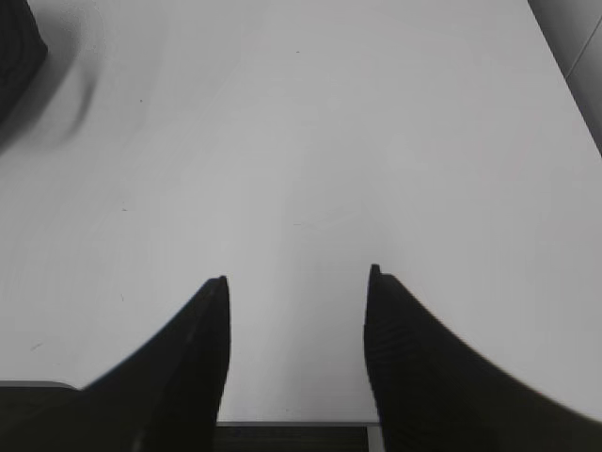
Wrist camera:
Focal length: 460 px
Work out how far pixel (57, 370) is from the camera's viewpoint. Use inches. Estimated at 12.7 in.
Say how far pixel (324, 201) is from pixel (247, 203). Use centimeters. About 6.6 cm, straight-line.
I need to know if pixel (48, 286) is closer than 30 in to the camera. Yes
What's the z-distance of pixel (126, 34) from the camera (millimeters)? It's roughly 532 mm from the lens.
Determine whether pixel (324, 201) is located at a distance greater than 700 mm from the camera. No
